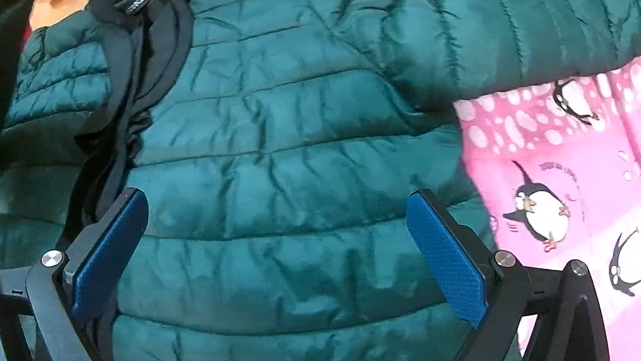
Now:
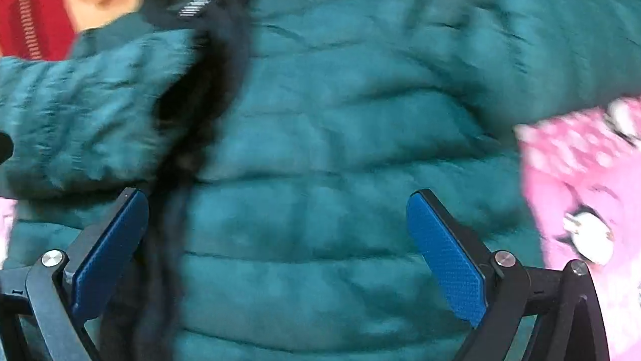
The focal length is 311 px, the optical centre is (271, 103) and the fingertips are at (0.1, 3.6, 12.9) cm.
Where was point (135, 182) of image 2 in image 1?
[76, 170]
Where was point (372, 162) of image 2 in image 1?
[301, 141]
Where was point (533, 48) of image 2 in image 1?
[468, 24]
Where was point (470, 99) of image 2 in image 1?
[401, 77]
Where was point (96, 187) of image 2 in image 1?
[37, 174]
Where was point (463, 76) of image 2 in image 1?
[393, 55]
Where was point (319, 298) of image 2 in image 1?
[245, 278]
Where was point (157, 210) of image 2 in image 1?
[93, 195]
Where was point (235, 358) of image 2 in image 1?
[165, 342]
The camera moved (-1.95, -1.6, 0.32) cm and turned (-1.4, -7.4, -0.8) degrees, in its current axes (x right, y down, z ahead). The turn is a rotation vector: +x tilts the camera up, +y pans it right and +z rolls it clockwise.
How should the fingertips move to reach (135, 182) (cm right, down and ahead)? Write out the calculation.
In image 1: (76, 170)
Lens distortion: significant, but it mostly cancels in the depth
With the camera's turn undone = (76, 170) rotated by (1.4, 7.4, 0.8) degrees = (128, 156)
Shift in y = 156 - 182 = -26 px
Pixels from centre = 156 - 103 = 53 px
Depth = (focal length * move down - pixels from centre * move ahead) / shift = (311 * (-1.6) - 53 * 0.32) / (-26) = (-497.6 - 16.96) / (-26) = -514.56 / (-26) = 19.8 cm
Right of the camera ~ -9.5 cm
Down from the camera ~ 5.6 cm
Offset = (right, down, depth) - fingertips = (-9.5, 5.6, 19.8) - (0.1, 3.6, 12.9) = (-9.6, 2.0, 6.9) cm
Between the fingers? no
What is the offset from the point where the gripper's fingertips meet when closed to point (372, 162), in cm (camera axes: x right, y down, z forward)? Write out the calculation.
In image 1: (301, 141)
Lens distortion: too large to triangulate
Estimated depth ~ 16.7 cm
Right of the camera ~ 5.7 cm
Down from the camera ~ 3.3 cm
Offset = (right, down, depth) - fingertips = (5.7, 3.3, 16.7) - (0.1, 3.6, 12.9) = (5.6, -0.3, 3.8) cm
Between the fingers? no
